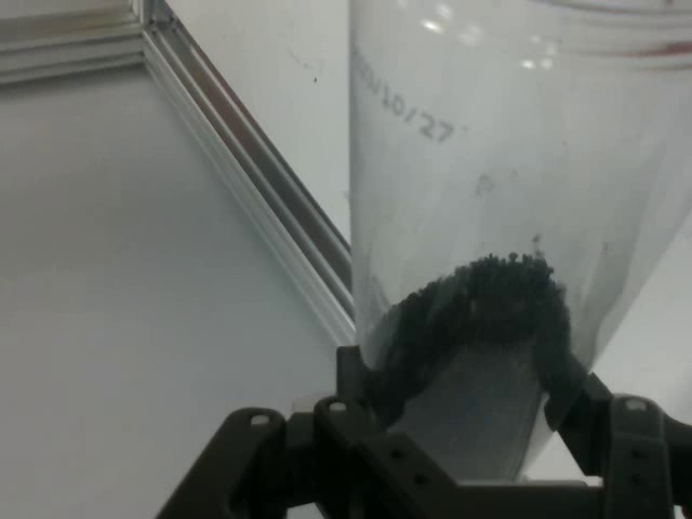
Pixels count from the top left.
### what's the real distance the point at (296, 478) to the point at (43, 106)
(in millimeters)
859 millimeters

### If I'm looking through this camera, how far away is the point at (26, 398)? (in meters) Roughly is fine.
0.60 meters

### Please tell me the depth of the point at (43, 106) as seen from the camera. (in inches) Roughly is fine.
34 inches

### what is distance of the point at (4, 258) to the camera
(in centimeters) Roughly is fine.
70 centimeters

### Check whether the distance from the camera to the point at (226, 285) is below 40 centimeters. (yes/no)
No

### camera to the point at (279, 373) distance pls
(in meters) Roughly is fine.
0.68 meters

